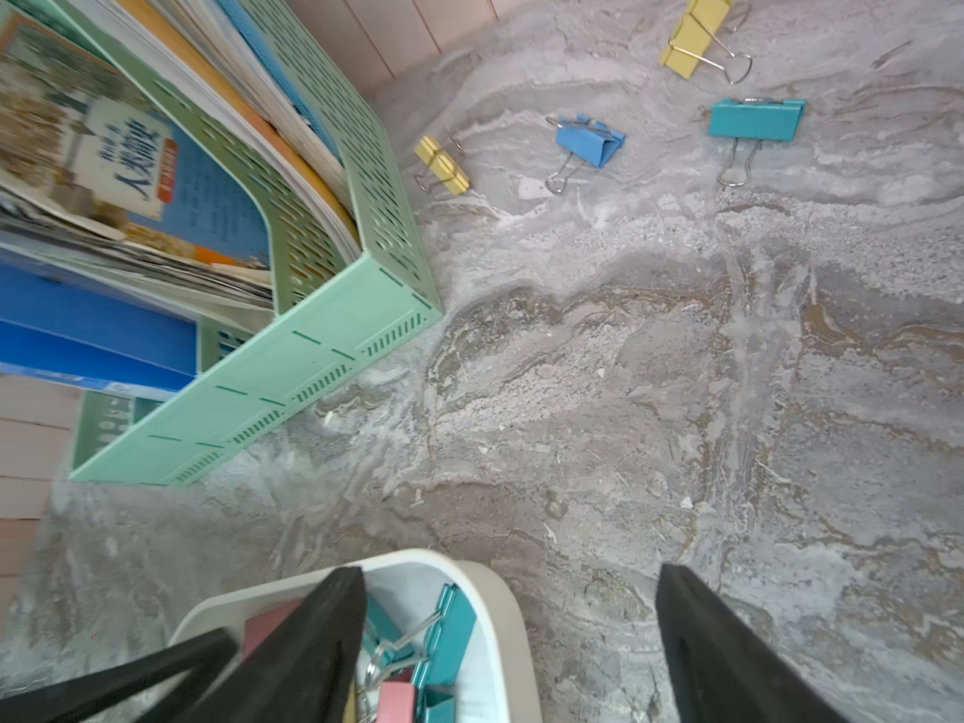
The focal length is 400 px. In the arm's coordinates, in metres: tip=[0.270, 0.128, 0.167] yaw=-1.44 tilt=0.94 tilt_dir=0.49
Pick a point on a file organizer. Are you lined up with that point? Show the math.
File organizer: at (309, 351)
Going straight down, the gripper lands at: (636, 559)
Offset right in the image ≈ -0.222 m
Offset up in the image ≈ 0.131 m
Image right, in the arm's axes = (cos(yaw), sin(yaw)) = (cos(-1.44), sin(-1.44)) = (0.130, -0.991)
Image up, in the arm's axes = (-sin(yaw), cos(yaw)) = (0.991, 0.130)
Move = offset right * image right + offset up * image up = -0.222 * (0.130, -0.991) + 0.131 * (0.991, 0.130) = (0.101, 0.237) m
Target = tip + move = (0.270, 0.128) + (0.101, 0.237) = (0.371, 0.365) m
Length of the move = sqrt(0.101^2 + 0.237^2) = 0.258 m
Lined up (within 0.02 m)? 0.258 >= 0.02, so no
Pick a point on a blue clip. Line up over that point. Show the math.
Blue clip: at (590, 143)
Going straight down, the gripper lands at: (636, 559)
Offset right in the image ≈ -0.004 m
Offset up in the image ≈ 0.272 m
Image right, in the arm's axes = (cos(yaw), sin(yaw)) = (cos(-1.44), sin(-1.44)) = (0.130, -0.991)
Image up, in the arm's axes = (-sin(yaw), cos(yaw)) = (0.991, 0.130)
Move = offset right * image right + offset up * image up = -0.004 * (0.130, -0.991) + 0.272 * (0.991, 0.130) = (0.269, 0.039) m
Target = tip + move = (0.270, 0.128) + (0.269, 0.039) = (0.539, 0.167) m
Length of the move = sqrt(0.269^2 + 0.039^2) = 0.272 m
Lined up already (within 0.02 m)? 0.272 >= 0.02, so no
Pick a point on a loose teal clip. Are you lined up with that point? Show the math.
Loose teal clip: at (755, 118)
Going straight down, the gripper lands at: (636, 559)
Offset right in the image ≈ 0.104 m
Offset up in the image ≈ 0.246 m
Image right, in the arm's axes = (cos(yaw), sin(yaw)) = (cos(-1.44), sin(-1.44)) = (0.130, -0.991)
Image up, in the arm's axes = (-sin(yaw), cos(yaw)) = (0.991, 0.130)
Move = offset right * image right + offset up * image up = 0.104 * (0.130, -0.991) + 0.246 * (0.991, 0.130) = (0.257, -0.071) m
Target = tip + move = (0.270, 0.128) + (0.257, -0.071) = (0.527, 0.057) m
Length of the move = sqrt(0.257^2 + (-0.071)^2) = 0.267 m
Lined up (within 0.02 m)? 0.267 >= 0.02, so no
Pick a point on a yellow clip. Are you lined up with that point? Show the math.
Yellow clip: at (441, 164)
Going straight down, the gripper lands at: (636, 559)
Offset right in the image ≈ -0.124 m
Offset up in the image ≈ 0.280 m
Image right, in the arm's axes = (cos(yaw), sin(yaw)) = (cos(-1.44), sin(-1.44)) = (0.130, -0.991)
Image up, in the arm's axes = (-sin(yaw), cos(yaw)) = (0.991, 0.130)
Move = offset right * image right + offset up * image up = -0.124 * (0.130, -0.991) + 0.280 * (0.991, 0.130) = (0.261, 0.159) m
Target = tip + move = (0.270, 0.128) + (0.261, 0.159) = (0.531, 0.287) m
Length of the move = sqrt(0.261^2 + 0.159^2) = 0.306 m
Lined up (within 0.02 m)? 0.306 >= 0.02, so no
